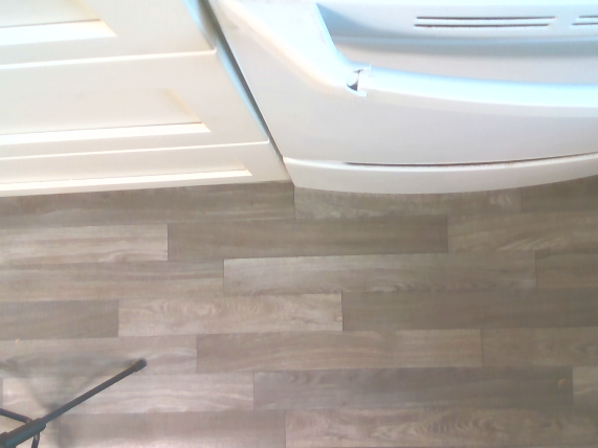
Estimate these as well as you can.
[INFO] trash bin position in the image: Not in this picture.
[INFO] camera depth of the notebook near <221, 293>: No notebook visible.
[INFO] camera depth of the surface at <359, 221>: 1101 mm.
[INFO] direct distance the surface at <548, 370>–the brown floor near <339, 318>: 359 mm.
